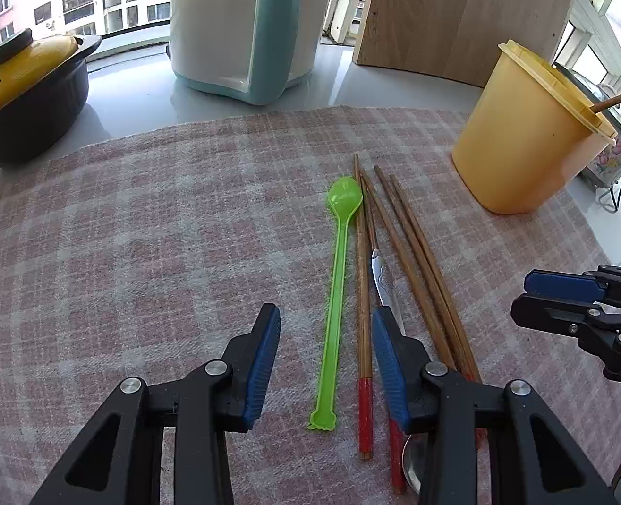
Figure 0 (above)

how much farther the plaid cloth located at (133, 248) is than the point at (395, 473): 4 centimeters
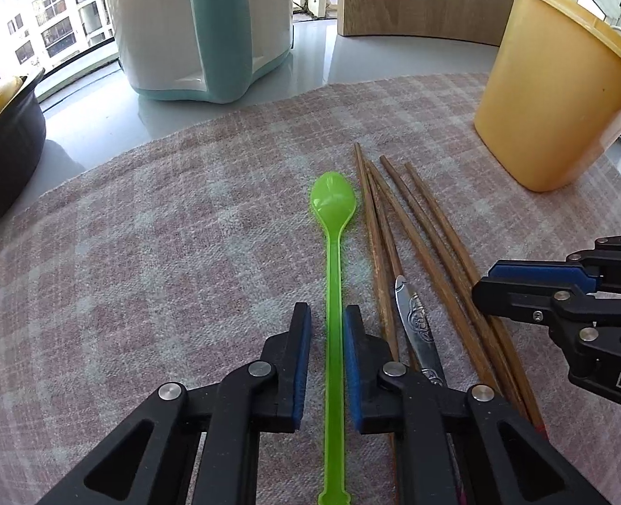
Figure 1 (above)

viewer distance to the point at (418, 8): 27 centimeters
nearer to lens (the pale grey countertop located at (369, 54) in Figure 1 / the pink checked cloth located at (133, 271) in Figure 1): the pink checked cloth
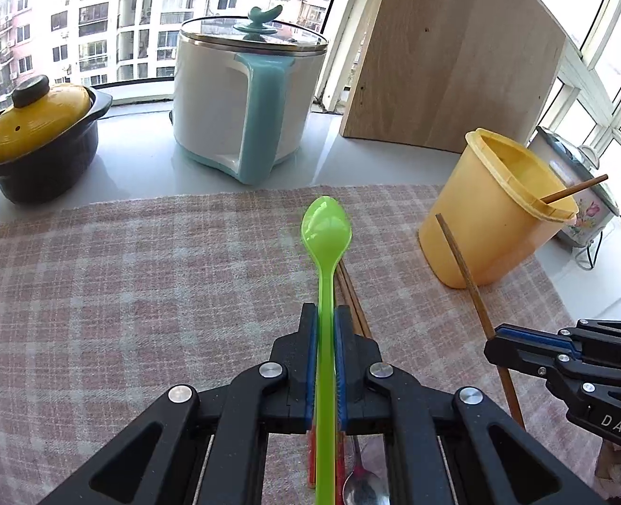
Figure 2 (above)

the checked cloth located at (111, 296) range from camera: 19 centimeters
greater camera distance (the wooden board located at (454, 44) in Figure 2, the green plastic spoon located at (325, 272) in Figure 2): the wooden board
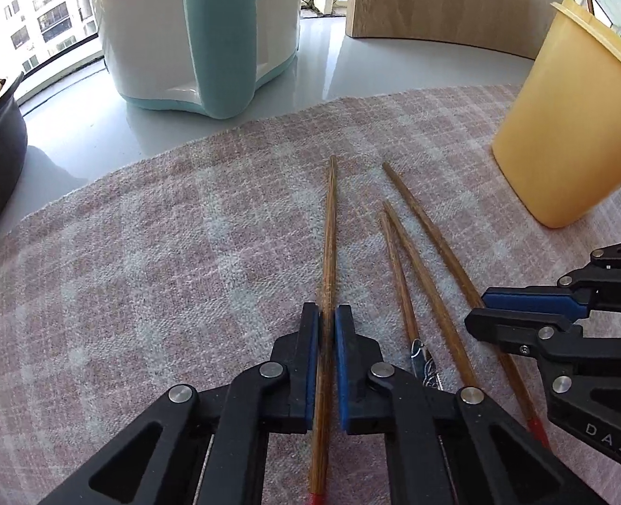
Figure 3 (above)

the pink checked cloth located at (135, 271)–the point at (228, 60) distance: 11 centimeters
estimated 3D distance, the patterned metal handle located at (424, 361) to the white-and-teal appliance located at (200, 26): 18 centimeters
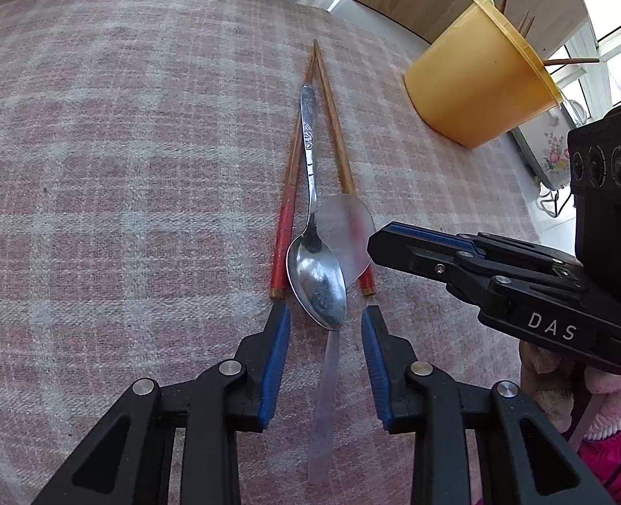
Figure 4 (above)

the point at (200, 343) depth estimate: 11 centimeters
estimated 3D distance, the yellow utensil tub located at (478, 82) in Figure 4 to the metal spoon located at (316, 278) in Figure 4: 23 centimeters
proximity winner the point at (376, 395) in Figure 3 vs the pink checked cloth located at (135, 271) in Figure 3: the point at (376, 395) in Figure 3
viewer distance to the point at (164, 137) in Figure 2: 32 centimeters
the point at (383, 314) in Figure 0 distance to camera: 11 centimeters
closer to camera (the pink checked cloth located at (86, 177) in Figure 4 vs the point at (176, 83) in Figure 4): the pink checked cloth located at (86, 177) in Figure 4
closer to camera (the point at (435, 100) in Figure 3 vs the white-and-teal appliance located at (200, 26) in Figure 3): the white-and-teal appliance located at (200, 26) in Figure 3
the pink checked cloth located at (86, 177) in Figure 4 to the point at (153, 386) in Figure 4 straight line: 10 centimeters
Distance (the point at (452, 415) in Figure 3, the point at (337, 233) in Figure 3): 10 centimeters
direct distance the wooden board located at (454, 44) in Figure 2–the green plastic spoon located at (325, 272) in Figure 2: 46 centimeters
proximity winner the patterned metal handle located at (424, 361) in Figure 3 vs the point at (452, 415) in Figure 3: the point at (452, 415) in Figure 3
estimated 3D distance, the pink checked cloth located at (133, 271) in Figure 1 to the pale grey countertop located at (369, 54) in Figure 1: 30 centimeters
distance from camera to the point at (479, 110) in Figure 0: 21 centimeters
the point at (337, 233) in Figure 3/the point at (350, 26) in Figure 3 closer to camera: the point at (337, 233) in Figure 3
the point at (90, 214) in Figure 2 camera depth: 23 centimeters
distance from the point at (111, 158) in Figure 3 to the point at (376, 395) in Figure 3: 21 centimeters
